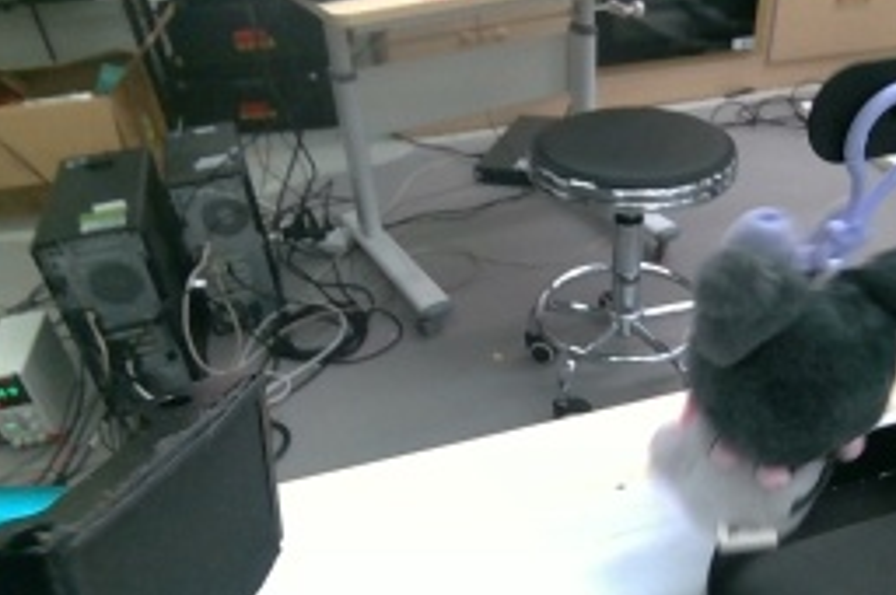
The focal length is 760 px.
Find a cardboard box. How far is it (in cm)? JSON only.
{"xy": [8, 120], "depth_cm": 190.7}
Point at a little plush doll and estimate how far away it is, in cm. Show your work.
Pixel: (796, 334)
Edge pixels: (701, 275), (886, 402)
Apparent span = sqrt((886 - 701)^2 + (402 - 275)^2) = 224 px
Actual span ≈ 6.1 cm
Distance = focal length * actual span / apparent span = 760 * 6.1 / 224 = 20.7 cm
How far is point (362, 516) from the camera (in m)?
0.346
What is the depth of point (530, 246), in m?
1.844
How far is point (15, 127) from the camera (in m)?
1.919
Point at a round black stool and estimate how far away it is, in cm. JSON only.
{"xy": [638, 162], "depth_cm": 108.6}
